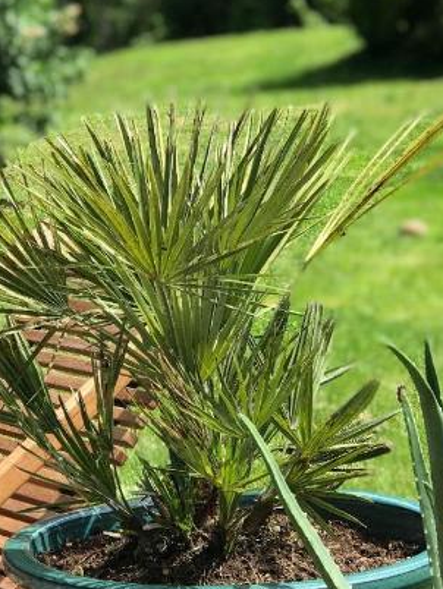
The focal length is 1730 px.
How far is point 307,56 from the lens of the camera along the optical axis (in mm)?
17500

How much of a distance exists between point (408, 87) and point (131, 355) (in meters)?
12.6

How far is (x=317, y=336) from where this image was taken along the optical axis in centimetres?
233

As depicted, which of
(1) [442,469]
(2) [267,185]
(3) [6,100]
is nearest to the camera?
(1) [442,469]

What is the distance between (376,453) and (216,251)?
0.38 m

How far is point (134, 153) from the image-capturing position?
2168 millimetres

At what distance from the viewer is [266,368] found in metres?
2.29

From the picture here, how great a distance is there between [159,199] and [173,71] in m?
15.8

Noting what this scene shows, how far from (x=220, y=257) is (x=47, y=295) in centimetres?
29

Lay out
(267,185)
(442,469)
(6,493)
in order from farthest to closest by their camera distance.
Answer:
(6,493) > (267,185) > (442,469)

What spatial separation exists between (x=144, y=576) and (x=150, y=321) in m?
0.36

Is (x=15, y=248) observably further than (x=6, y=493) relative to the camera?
No

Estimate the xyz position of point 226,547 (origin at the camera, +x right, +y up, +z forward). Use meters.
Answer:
(0.01, -0.35, 2.37)

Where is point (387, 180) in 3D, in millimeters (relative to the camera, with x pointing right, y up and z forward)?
(221, 151, 2303)

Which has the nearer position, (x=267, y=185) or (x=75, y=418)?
(x=267, y=185)

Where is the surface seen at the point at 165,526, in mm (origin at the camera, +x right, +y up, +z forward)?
(-80, -327, 2441)

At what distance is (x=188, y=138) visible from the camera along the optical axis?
2.30 m

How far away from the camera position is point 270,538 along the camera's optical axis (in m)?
2.45

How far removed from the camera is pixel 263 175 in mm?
2203

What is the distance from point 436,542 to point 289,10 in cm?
2396

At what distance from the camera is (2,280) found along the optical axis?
90.6 inches

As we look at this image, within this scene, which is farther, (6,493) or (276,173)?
(6,493)

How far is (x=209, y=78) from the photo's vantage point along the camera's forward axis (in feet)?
54.8
